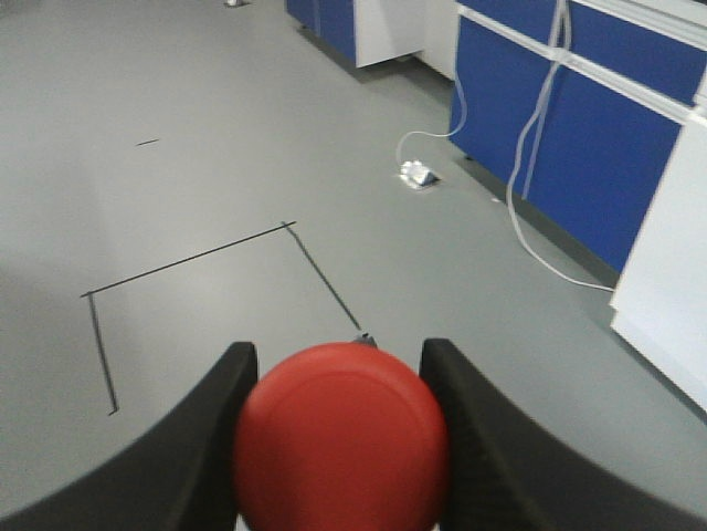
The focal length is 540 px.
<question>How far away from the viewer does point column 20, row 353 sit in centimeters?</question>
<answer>139 centimeters</answer>
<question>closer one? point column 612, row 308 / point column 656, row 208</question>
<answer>point column 656, row 208</answer>
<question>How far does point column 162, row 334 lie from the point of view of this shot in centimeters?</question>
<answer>141 centimeters</answer>
